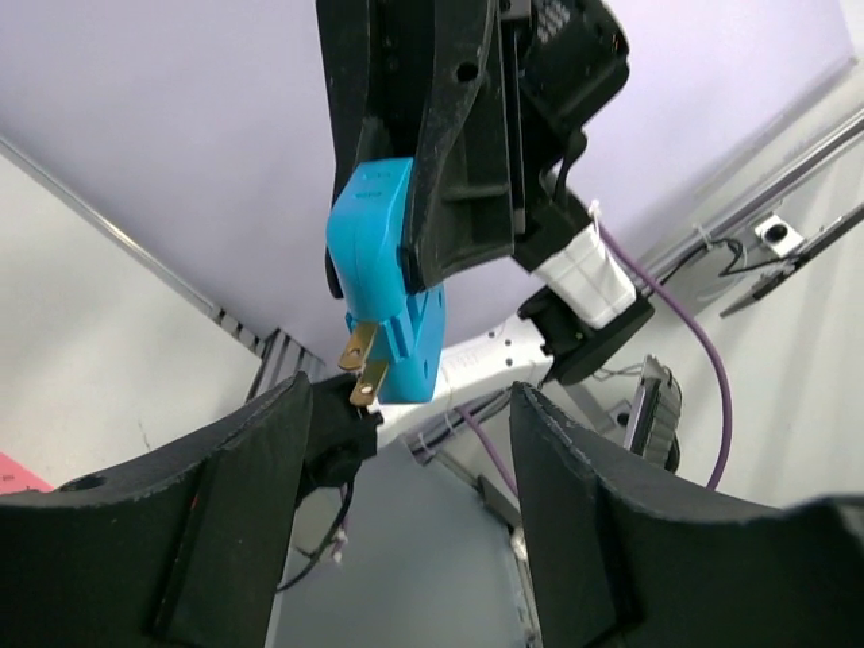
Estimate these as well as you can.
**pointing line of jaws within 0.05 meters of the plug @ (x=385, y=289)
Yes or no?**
Yes

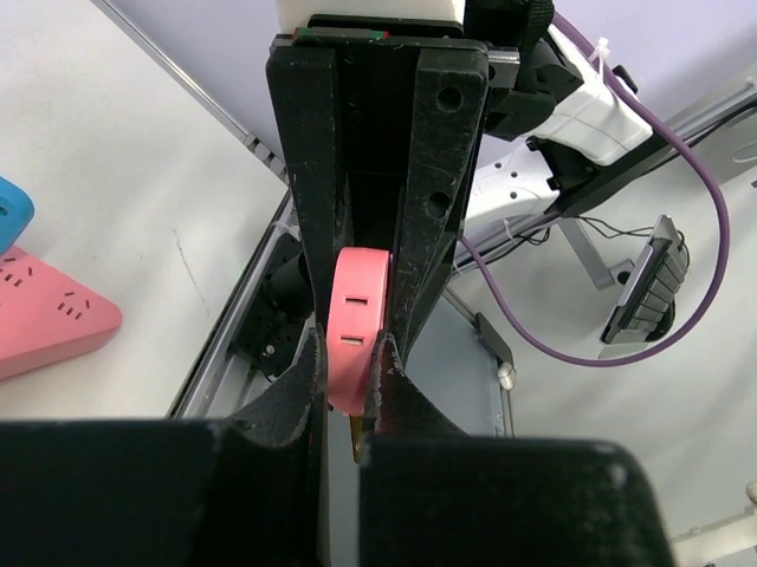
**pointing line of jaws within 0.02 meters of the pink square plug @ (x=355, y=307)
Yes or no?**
Yes

